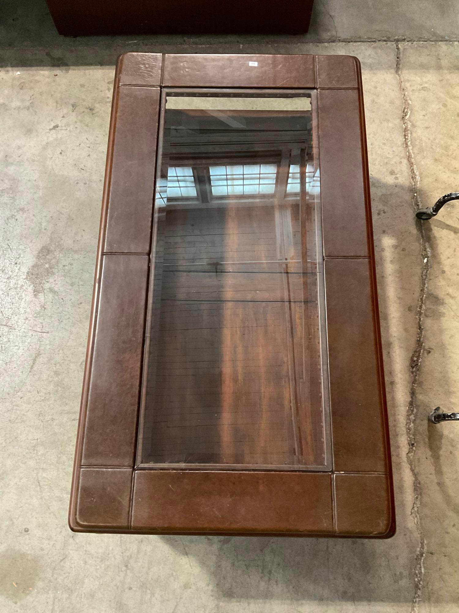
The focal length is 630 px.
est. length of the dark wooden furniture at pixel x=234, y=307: 1.22 metres
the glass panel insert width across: 0.46 metres
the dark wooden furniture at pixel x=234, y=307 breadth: 0.72 metres
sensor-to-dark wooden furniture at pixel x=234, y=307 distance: 1.71 metres
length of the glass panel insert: 1.01 metres
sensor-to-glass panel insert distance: 1.73 metres
